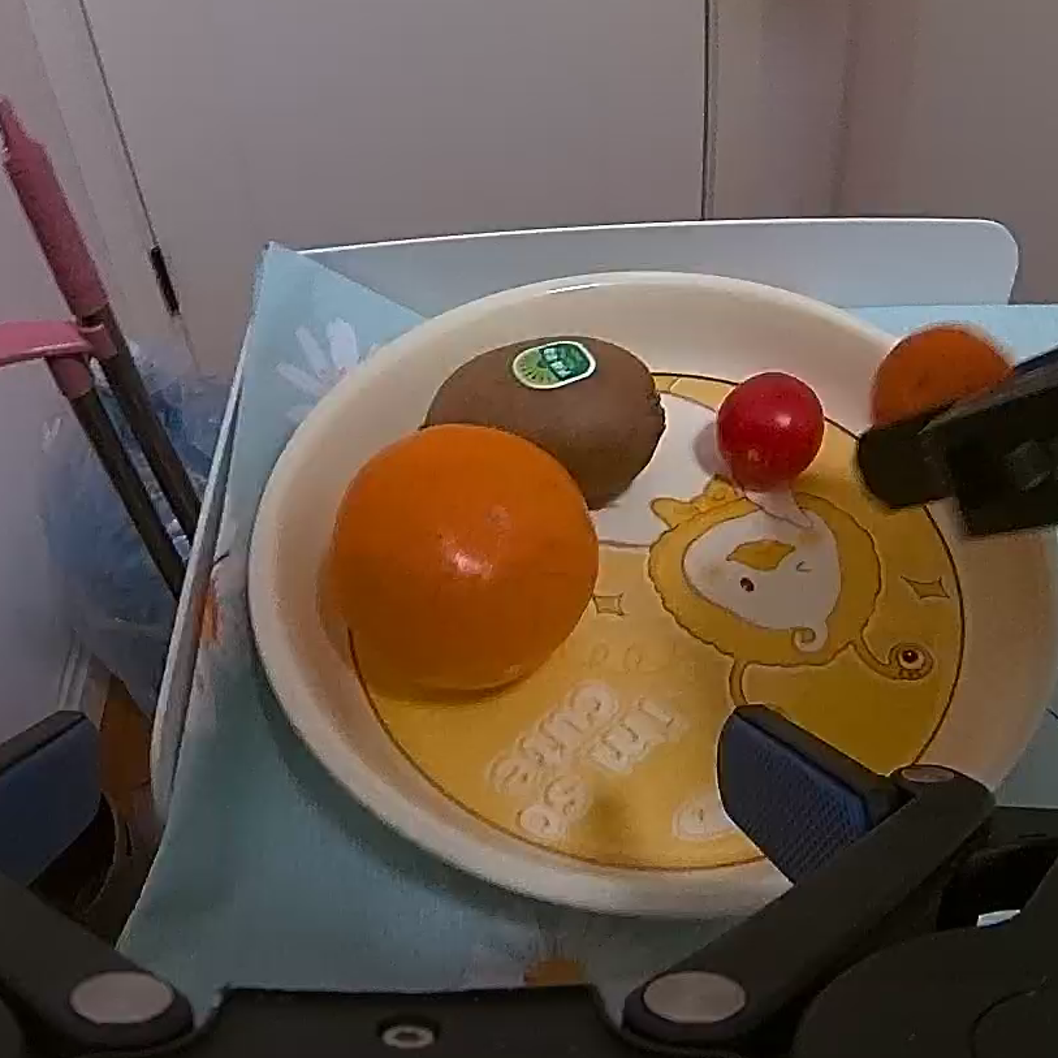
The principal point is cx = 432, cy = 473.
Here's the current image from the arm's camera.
Give three numbers, x, y, z, in metres: the position of the brown kiwi relative to the camera, with axes x right, y down, z forward.
=> (0.045, -0.025, 0.245)
